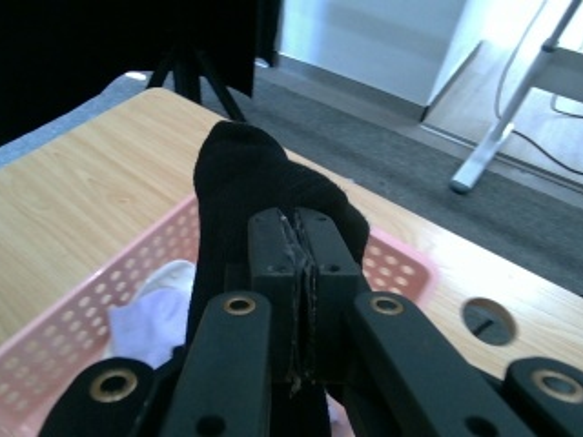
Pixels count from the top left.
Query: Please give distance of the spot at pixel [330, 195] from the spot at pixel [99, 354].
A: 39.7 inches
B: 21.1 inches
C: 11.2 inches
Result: C
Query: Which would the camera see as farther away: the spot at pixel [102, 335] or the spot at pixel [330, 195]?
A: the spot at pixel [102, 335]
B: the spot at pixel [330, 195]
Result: A
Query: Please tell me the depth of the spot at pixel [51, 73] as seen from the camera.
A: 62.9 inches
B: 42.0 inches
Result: B
